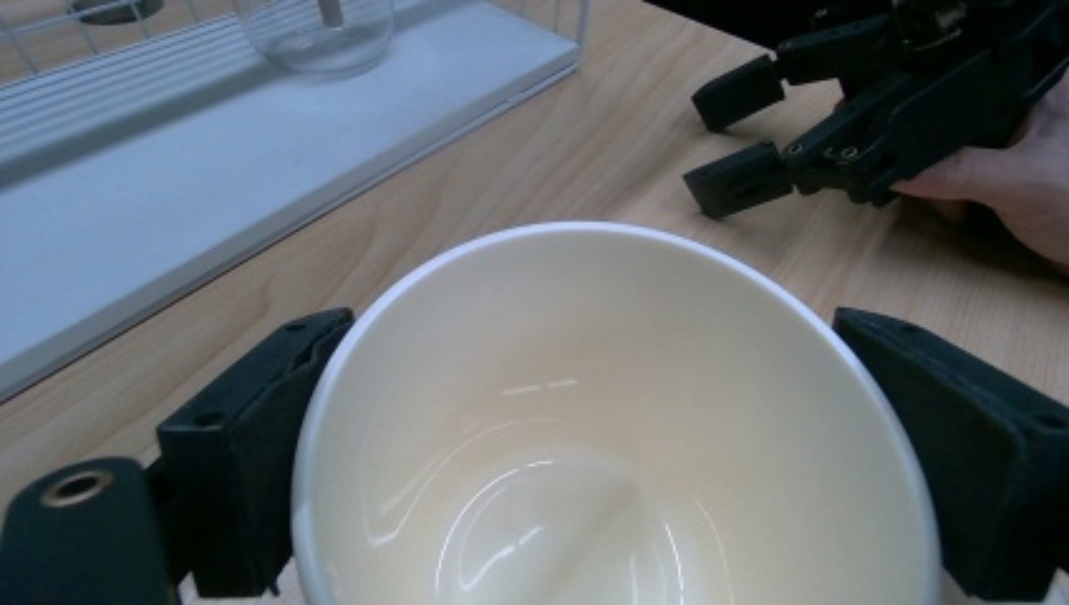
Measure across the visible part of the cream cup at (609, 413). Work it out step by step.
True size ≈ 8.2 cm
Opposite edges: (308, 413), (893, 413)
Size in pixels = 893 - 308 = 585 px
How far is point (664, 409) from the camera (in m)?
0.11
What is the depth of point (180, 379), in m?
0.18
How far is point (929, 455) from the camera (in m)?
0.07
